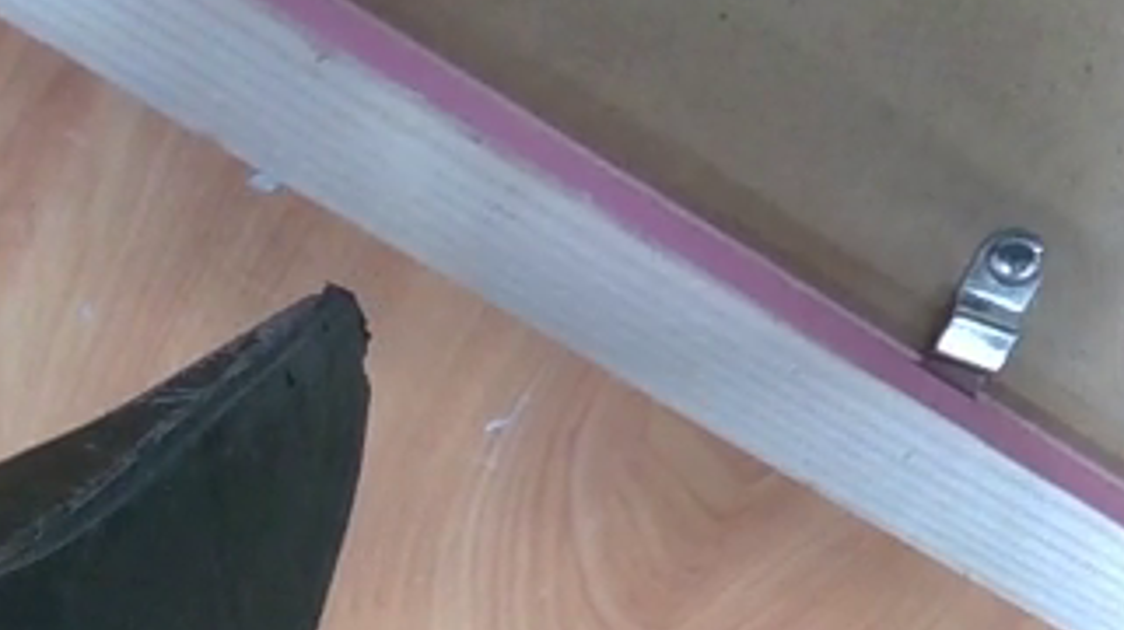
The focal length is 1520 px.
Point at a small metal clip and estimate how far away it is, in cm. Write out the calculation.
Position in the image: (1010, 264)
Opposite edges: (957, 383), (1021, 232)
Span in pixels = √((1021 − 957)² + (383 − 232)²) = 164 px
Actual span ≈ 1.9 cm
Depth = focal length × actual span ÷ span in pixels = 1520 × 1.9 ÷ 164 = 17.6 cm
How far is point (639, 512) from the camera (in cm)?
18.7
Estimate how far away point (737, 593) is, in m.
0.193
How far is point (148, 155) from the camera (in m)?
0.165
